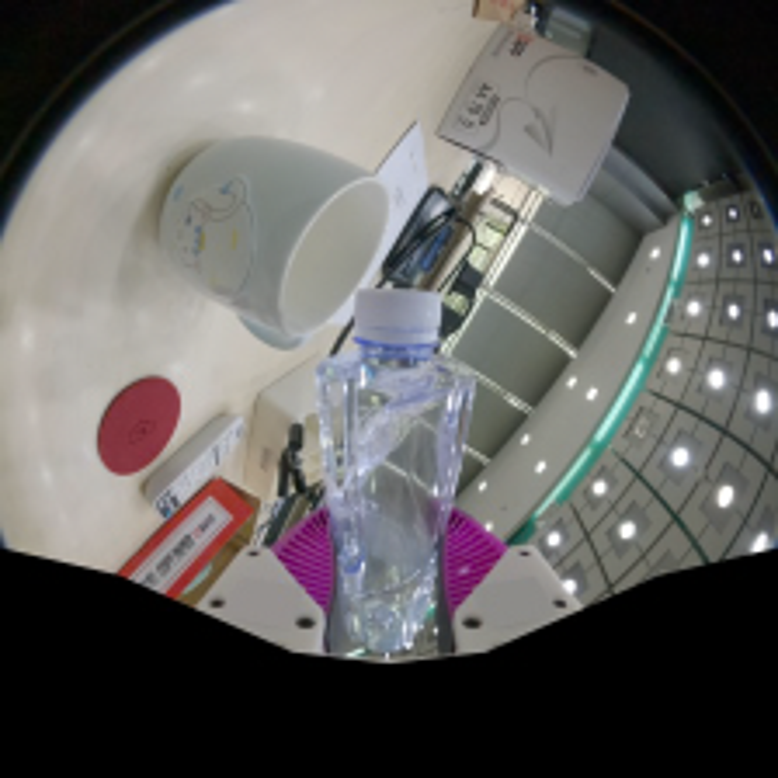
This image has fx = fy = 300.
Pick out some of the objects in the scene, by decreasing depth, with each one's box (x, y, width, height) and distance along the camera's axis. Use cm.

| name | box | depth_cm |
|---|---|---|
| black cable | [330, 205, 146, 153] | 50.7 |
| white paper sheet | [330, 122, 101, 204] | 33.1 |
| red cardboard box | [118, 479, 139, 118] | 26.5 |
| small white box | [142, 417, 105, 101] | 24.3 |
| white mug | [160, 135, 229, 212] | 8.4 |

